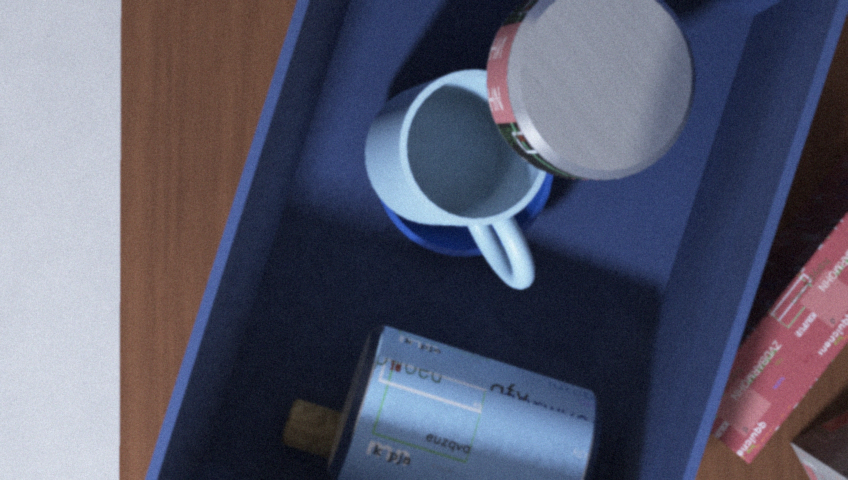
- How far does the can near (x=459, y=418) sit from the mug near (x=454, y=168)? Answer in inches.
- 5.1 in
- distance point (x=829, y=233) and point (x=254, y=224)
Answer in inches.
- 9.8 in
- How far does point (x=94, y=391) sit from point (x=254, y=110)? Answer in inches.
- 26.5 in
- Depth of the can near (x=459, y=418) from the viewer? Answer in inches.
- 25.3 in
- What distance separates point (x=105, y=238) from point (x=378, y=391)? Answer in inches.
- 29.5 in
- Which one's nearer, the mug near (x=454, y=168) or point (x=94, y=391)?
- The mug near (x=454, y=168)
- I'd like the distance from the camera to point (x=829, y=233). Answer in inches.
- 25.5 in
